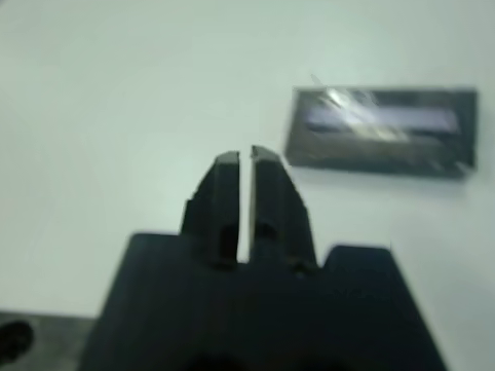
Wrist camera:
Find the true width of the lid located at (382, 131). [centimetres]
To grasp the lid located at (382, 131), the gripper must open about 5.5 centimetres.

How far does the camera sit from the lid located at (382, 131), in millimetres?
The lid located at (382, 131) appears at a camera distance of 193 millimetres.

